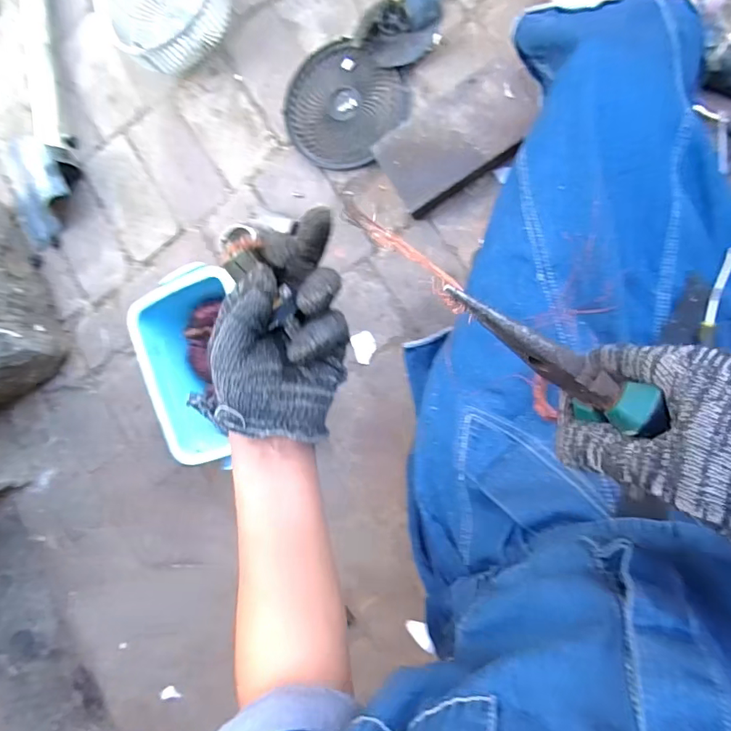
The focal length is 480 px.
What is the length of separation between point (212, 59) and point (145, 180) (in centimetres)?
24.2

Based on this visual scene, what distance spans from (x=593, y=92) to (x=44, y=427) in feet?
3.57

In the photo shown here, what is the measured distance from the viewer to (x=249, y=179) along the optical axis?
837mm

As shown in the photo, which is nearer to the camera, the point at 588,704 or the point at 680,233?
the point at 588,704

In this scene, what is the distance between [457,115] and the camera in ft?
2.25

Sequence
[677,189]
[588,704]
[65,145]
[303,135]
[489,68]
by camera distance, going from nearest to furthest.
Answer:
[588,704] < [677,189] < [489,68] < [303,135] < [65,145]

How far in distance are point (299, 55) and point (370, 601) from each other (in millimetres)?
920

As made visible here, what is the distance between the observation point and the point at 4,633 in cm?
103.0

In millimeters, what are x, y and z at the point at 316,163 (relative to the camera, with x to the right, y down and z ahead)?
(-81, -335, 799)

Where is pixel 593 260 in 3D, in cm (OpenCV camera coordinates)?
(17.1, -7.9, 36.4)

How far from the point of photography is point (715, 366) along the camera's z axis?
0.635ft

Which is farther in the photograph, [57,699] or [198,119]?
[57,699]

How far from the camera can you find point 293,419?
0.32 metres

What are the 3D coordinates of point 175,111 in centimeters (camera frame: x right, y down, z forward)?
(-34.2, -45.8, 87.0)

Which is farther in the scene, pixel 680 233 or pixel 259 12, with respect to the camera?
pixel 259 12

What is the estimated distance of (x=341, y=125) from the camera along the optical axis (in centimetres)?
78.3

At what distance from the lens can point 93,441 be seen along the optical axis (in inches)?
38.21

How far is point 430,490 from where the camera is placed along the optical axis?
46.0 centimetres

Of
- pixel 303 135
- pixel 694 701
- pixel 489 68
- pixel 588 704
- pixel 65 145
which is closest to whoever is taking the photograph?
pixel 694 701

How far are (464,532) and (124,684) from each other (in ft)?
3.09

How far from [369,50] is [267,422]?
693 mm

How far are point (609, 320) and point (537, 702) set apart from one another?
0.845 feet

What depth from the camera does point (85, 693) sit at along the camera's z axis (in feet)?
3.22
